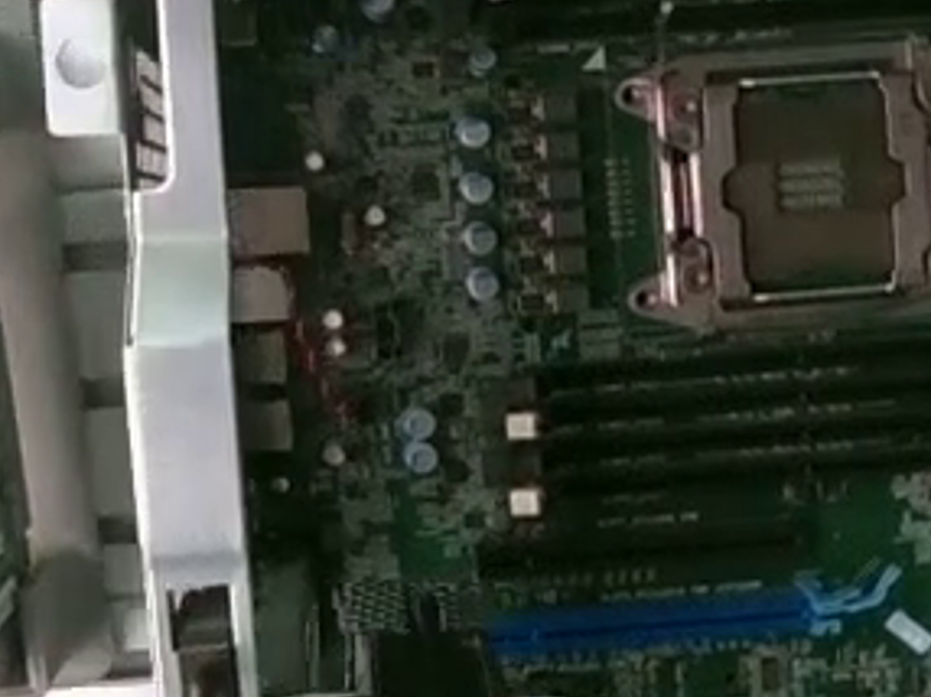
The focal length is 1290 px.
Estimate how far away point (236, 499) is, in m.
0.202
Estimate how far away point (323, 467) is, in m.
0.352
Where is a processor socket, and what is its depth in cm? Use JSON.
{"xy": [808, 170], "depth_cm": 35.0}
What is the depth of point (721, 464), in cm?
35.1
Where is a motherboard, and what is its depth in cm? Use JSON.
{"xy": [782, 265], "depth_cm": 35.1}
